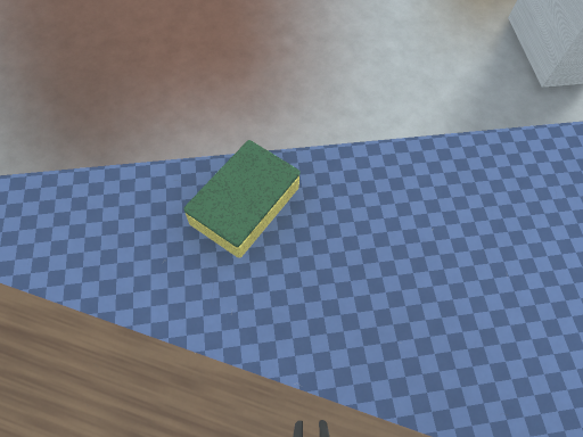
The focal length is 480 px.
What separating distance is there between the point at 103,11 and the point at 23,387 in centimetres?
175.4

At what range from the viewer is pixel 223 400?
0.364 meters

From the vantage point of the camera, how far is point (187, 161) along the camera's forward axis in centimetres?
46.1

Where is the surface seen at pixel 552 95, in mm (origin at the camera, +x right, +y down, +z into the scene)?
(920, -435, 1663)

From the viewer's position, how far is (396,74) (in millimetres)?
1690

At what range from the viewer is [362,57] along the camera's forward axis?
1.724m

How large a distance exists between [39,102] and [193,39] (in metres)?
0.557

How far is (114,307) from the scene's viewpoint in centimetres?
39.5

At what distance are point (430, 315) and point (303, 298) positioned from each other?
0.107m

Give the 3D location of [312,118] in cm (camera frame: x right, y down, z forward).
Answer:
(7.1, -32.9, 159.1)

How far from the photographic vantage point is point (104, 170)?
1.492 feet

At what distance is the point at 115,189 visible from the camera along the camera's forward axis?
0.446m

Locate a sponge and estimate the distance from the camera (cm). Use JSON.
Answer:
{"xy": [243, 198], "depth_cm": 41.0}

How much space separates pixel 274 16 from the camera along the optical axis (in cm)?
180.9
